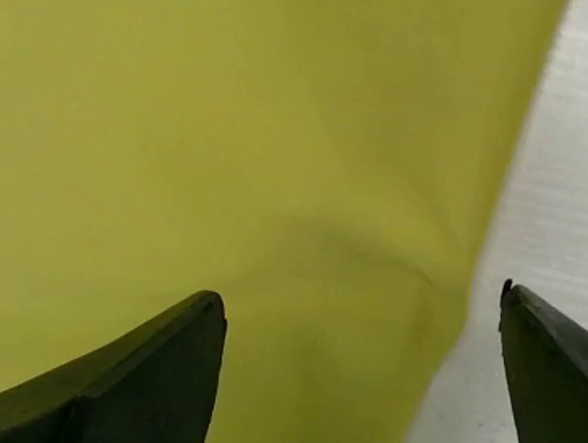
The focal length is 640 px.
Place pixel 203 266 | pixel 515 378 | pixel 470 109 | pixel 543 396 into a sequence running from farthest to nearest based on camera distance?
pixel 203 266, pixel 470 109, pixel 515 378, pixel 543 396

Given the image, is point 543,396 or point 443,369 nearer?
point 543,396

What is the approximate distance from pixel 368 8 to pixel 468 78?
0.136ft

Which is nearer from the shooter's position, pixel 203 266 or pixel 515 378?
pixel 515 378

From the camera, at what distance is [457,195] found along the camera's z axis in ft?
0.688

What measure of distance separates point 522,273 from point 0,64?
0.676 ft

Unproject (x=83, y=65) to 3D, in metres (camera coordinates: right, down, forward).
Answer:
(-0.075, -0.056, 0.242)

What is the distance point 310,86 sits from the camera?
0.219m

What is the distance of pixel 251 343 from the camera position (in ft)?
0.771

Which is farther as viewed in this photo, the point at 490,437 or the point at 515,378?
the point at 490,437

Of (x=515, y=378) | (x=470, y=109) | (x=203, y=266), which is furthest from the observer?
(x=203, y=266)

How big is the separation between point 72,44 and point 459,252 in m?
0.157

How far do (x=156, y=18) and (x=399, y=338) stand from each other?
5.53 inches

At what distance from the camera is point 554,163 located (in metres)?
0.200

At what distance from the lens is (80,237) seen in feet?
0.831

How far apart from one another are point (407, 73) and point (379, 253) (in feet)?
0.202

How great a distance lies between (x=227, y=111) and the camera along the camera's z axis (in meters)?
0.228

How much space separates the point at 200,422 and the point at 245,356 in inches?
3.99

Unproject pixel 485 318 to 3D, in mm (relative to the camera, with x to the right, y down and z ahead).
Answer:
(65, 33, 212)

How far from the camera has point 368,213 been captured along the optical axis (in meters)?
0.218

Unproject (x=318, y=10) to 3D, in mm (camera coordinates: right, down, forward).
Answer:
(8, -71, 218)

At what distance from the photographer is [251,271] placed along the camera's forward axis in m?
0.232

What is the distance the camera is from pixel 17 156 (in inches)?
10.09
